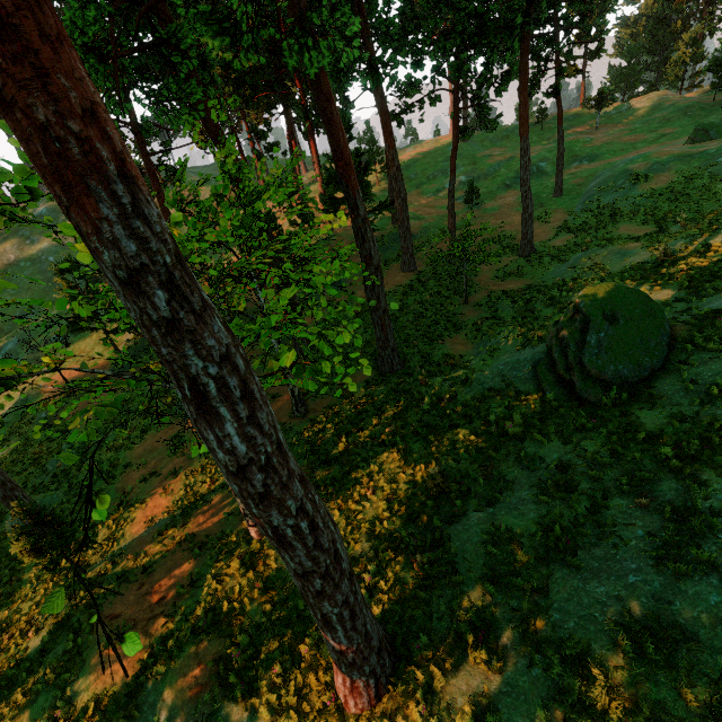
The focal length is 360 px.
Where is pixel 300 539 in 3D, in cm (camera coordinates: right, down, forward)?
(-77, 227, 458)

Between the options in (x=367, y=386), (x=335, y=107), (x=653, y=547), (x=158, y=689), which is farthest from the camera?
(x=367, y=386)

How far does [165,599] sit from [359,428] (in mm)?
8098

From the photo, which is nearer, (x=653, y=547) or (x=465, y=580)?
(x=653, y=547)

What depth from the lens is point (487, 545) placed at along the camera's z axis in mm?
7902

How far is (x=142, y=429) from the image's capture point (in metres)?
20.8

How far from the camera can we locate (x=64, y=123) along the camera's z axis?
2676 mm

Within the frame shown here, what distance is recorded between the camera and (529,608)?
6668 mm

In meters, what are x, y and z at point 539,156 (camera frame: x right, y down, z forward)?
(21.48, -24.60, 43.38)

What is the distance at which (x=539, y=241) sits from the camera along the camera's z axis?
93.8 feet

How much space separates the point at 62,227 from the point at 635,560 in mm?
10073

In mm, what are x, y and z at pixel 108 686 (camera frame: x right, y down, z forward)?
(-6324, 8163, 9055)

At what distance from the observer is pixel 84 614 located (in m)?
11.0

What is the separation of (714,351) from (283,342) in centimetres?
2015

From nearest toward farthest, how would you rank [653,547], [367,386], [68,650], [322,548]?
[322,548], [653,547], [68,650], [367,386]

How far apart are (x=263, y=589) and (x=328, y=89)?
52.3 feet

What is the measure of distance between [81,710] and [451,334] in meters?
19.6

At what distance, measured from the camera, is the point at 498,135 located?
5544 cm

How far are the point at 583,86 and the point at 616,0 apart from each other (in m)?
9.41

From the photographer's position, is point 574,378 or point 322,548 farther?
point 574,378

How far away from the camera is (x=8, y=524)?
19.2 metres

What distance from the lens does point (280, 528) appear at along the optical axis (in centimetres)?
438
